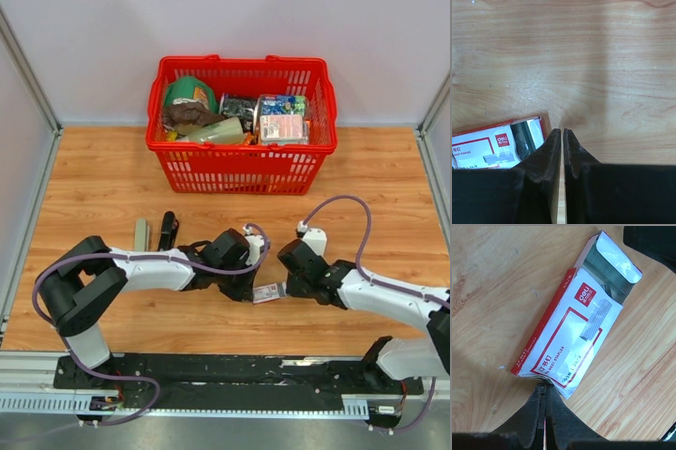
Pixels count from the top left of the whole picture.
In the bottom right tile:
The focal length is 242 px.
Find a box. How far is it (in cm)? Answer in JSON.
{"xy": [574, 330], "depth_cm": 13.6}
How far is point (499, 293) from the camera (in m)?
0.127
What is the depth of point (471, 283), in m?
0.120
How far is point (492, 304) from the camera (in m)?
0.127
